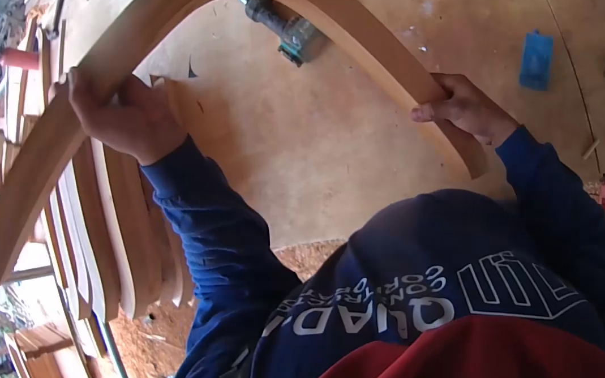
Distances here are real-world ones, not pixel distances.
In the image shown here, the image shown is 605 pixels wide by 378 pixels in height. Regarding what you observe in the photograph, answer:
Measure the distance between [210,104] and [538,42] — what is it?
0.693 meters

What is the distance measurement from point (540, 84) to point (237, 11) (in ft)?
2.161

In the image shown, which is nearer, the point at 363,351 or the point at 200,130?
the point at 363,351

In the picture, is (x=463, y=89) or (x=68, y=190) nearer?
(x=463, y=89)

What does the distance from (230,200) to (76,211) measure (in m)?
0.442

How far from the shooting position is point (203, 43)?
2.558 ft

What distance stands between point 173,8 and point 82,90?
127 mm

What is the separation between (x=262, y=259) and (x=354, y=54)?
270 mm

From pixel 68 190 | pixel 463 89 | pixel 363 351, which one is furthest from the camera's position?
pixel 68 190

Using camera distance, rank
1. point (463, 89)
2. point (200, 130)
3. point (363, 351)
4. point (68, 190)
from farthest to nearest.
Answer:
point (200, 130)
point (68, 190)
point (463, 89)
point (363, 351)

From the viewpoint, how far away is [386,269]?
1.012 ft

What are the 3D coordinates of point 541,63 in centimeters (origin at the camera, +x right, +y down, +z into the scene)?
(37.9, -18.9, 42.8)

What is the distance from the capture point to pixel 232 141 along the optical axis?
751mm

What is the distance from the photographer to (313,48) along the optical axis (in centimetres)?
63.3

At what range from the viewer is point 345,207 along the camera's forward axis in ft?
2.174

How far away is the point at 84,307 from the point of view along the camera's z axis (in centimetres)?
64.5

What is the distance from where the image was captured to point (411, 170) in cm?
60.0

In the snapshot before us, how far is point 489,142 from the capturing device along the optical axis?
418 millimetres

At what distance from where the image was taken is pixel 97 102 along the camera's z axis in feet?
0.954

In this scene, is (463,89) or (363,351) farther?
(463,89)

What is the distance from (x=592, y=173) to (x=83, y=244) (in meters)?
0.964

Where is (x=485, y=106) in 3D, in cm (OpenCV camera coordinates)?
(22.8, -9.8, 38.3)

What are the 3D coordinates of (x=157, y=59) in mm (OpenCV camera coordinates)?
(-399, -339, 840)
